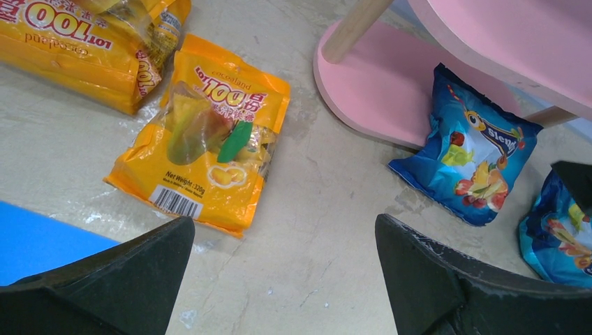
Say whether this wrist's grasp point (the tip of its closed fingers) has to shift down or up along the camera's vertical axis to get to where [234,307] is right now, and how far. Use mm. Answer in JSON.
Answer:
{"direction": "down", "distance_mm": 117}

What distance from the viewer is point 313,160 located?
383 mm

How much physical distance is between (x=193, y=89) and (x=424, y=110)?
0.324 m

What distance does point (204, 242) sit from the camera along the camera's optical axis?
31.4cm

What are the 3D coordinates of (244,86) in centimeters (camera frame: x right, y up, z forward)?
(-5.9, 8.9, 31.8)

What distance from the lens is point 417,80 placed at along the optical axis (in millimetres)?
446

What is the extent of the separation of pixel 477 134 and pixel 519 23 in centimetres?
15.7

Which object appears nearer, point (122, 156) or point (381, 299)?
point (122, 156)

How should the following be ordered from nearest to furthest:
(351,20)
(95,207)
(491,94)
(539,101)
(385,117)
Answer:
(95,207), (351,20), (385,117), (491,94), (539,101)

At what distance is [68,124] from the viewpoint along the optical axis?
0.292 m

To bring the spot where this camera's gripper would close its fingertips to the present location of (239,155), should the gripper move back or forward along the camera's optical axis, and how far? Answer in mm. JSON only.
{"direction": "forward", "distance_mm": 136}

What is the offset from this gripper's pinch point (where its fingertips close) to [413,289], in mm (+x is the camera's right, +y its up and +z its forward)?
(46, -15, -49)

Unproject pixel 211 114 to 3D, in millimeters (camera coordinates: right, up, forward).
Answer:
(-84, 53, 281)

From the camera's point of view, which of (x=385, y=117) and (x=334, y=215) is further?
(x=385, y=117)

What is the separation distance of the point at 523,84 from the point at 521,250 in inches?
13.18

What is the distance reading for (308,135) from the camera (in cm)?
38.8

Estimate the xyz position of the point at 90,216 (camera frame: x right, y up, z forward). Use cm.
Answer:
(-19.9, -4.4, 28.2)

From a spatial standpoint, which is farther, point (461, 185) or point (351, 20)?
point (461, 185)

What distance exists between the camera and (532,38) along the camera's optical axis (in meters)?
0.278

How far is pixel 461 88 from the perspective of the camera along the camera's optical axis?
1.369 feet

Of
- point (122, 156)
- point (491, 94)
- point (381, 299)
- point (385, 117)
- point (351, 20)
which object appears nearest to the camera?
point (122, 156)

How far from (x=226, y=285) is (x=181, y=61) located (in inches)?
9.02

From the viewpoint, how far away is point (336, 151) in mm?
397

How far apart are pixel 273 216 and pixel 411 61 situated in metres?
0.313

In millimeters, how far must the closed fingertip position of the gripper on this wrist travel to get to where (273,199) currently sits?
205

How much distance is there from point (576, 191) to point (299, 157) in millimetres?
324

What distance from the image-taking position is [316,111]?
0.400 m
